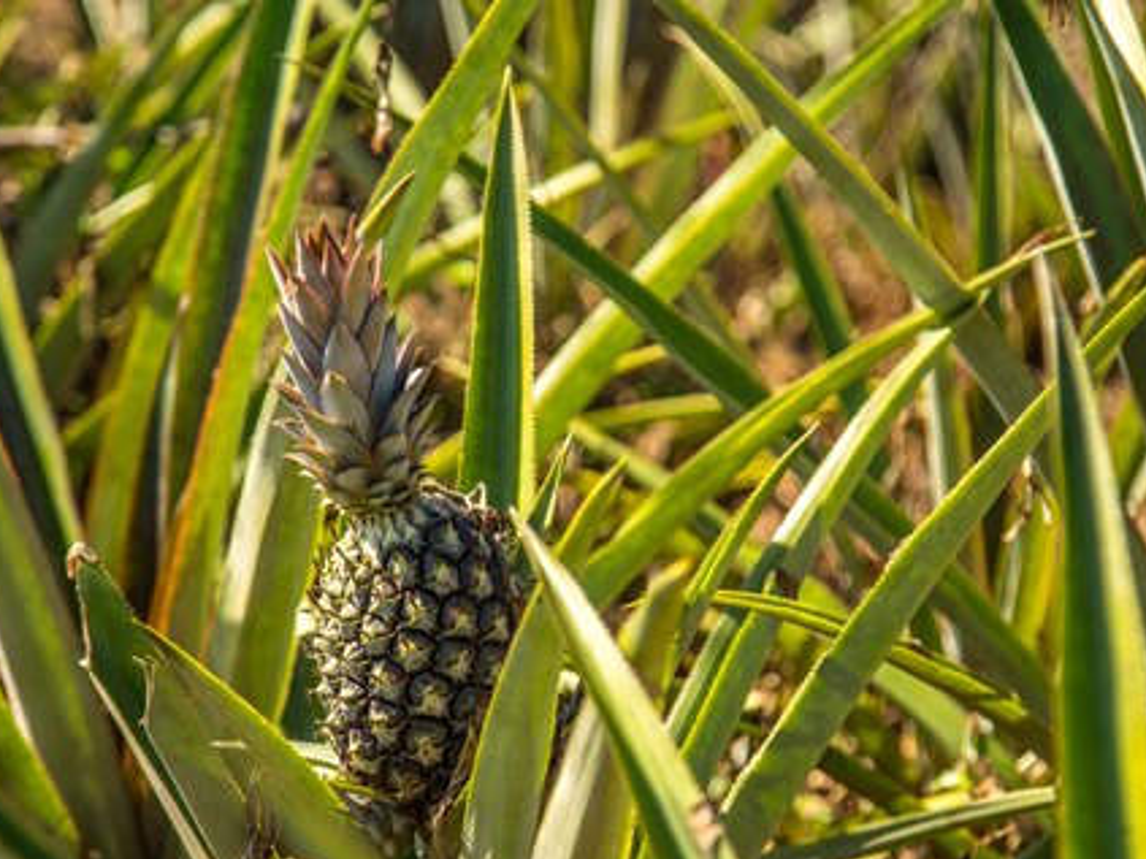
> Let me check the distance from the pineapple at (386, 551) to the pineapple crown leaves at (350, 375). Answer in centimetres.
7.7cm
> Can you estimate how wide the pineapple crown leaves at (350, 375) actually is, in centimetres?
6.2cm
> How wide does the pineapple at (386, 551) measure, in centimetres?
7.8cm
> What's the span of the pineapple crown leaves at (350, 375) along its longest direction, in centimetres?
12.3cm
